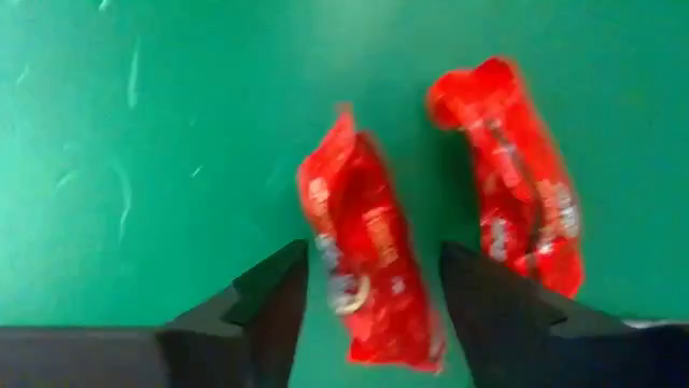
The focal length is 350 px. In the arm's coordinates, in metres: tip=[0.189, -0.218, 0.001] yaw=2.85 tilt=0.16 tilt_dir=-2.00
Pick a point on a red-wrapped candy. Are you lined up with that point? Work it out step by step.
Red-wrapped candy: at (366, 259)
Where the gripper would land: (378, 257)
Gap right in the image ≈ -0.005 m
Gap up in the image ≈ 0.006 m
Image right, in the arm's axes = (cos(yaw), sin(yaw)) = (cos(2.85), sin(2.85)) = (-0.958, 0.287)
Image up, in the arm's axes = (-sin(yaw), cos(yaw)) = (-0.287, -0.958)
Move = gap right · image right + gap up · image up = -0.005 · (-0.958, 0.287) + 0.006 · (-0.287, -0.958) = (0.003, -0.007) m
Target = tip + move = (0.189, -0.218) + (0.003, -0.007) = (0.192, -0.225) m
Distance to move = √(0.003² + (-0.007)²) = 0.008 m
Lined up (within 0.02 m)? 0.008 < 0.02, so yes
